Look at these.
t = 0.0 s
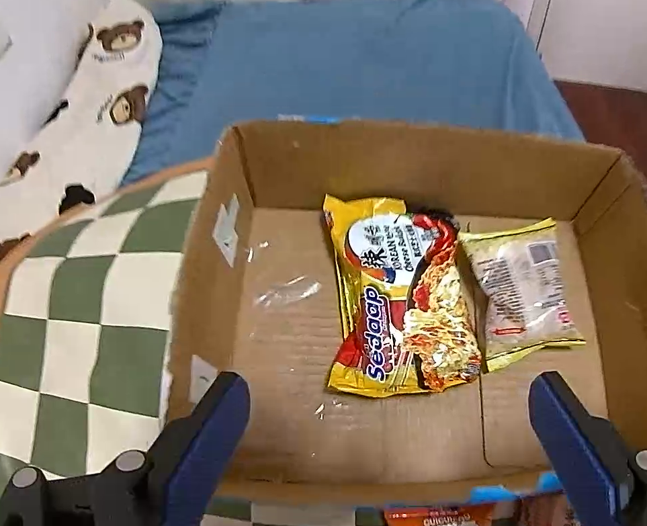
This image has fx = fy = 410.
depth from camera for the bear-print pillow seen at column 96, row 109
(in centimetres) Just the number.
103.3

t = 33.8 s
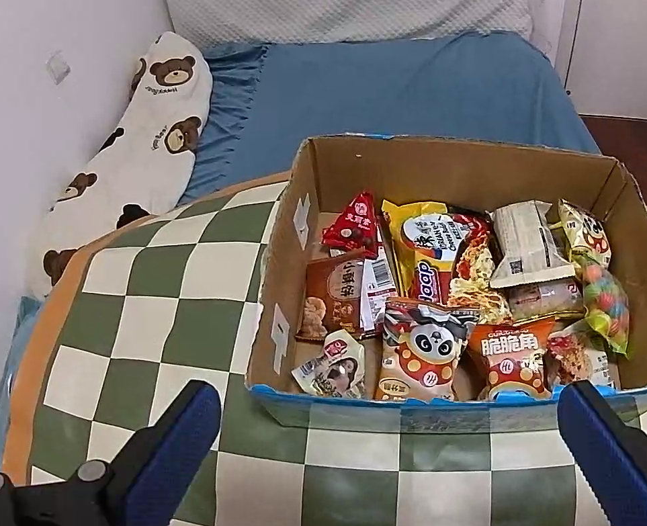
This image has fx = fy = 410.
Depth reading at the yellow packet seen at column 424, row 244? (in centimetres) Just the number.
39.2

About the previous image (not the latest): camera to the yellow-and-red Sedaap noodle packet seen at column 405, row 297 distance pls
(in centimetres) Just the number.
30.6

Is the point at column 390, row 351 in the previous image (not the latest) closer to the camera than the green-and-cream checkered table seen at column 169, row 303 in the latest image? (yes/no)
yes

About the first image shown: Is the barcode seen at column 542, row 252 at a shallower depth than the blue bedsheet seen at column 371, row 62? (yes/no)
yes

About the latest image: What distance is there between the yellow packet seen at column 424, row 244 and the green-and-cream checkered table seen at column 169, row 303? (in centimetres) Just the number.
27.7

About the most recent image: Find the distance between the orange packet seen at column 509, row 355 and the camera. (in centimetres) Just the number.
30.1

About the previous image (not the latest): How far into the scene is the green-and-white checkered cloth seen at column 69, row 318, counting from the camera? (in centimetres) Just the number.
35.7

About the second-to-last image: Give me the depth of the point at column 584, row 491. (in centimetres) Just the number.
6.9

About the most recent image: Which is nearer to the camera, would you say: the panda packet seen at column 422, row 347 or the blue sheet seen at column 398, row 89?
panda packet

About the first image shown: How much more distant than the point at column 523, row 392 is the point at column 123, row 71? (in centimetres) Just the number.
80.3

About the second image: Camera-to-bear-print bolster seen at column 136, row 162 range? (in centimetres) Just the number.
113.7

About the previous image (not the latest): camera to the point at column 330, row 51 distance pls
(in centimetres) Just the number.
115.3

